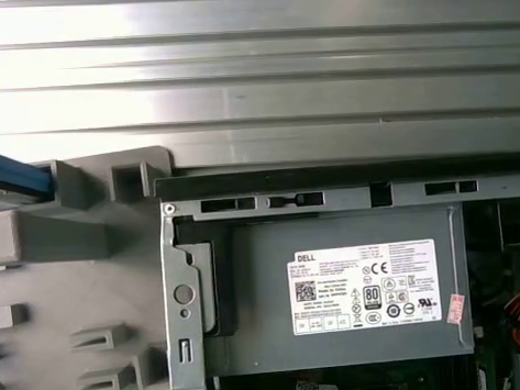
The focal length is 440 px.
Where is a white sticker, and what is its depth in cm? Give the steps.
Location: (369, 286)
Opposite edges: (291, 294), (437, 279)
Span in the image = √((437 - 291)² + (294 - 279)²) = 147 px
Actual span ≈ 7.6 cm
Distance = focal length × actual span / span in the image = 440 × 7.6 / 147 = 22.7 cm
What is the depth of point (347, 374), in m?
0.36
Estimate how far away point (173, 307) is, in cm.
20.7
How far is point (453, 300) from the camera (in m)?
0.23
